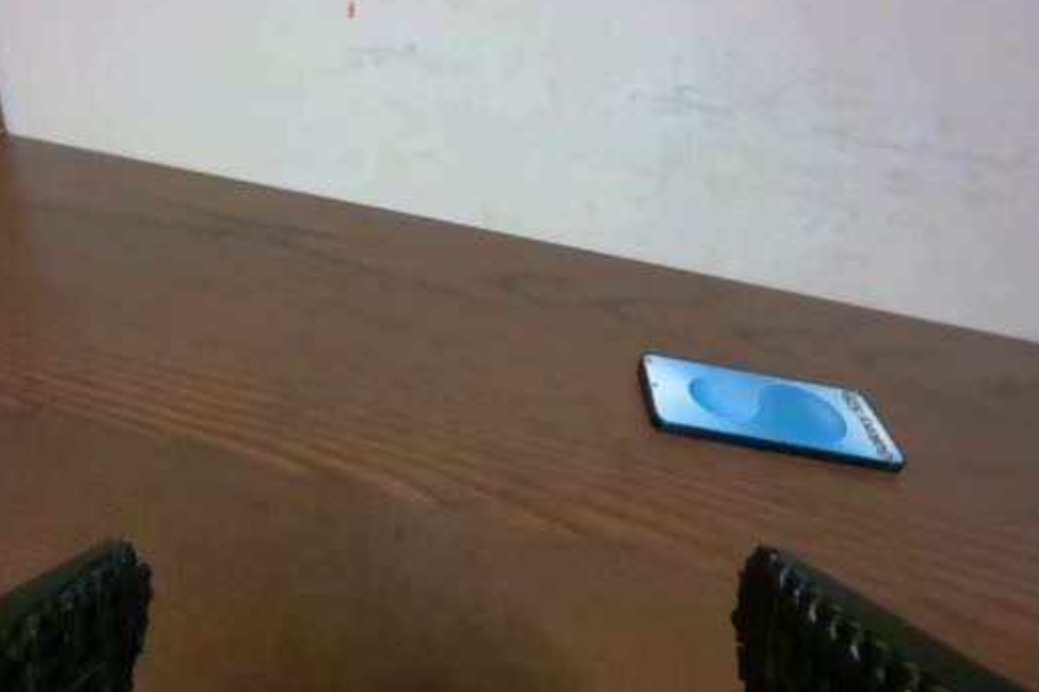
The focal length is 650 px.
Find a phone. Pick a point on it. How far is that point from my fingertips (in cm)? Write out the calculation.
Where the fingertips would meet: at (441, 580), depth ≈ 9.5 cm
Phone: at (713, 402), depth ≈ 40.6 cm
Forward = object depth - fingertip depth = 40.6 - 9.5 = 31.1 cm
Right of the fingertips ≈ 16.6 cm
Down from the fingertips ≈ -0.1 cm
Distance = sqrt(forward^2 + right^2 + down^2) = sqrt(31.1^2 + 16.6^2 + (-0.1)^2) = 35.3 cm
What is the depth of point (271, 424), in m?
0.348
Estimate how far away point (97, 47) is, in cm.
57.2
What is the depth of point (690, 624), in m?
0.281
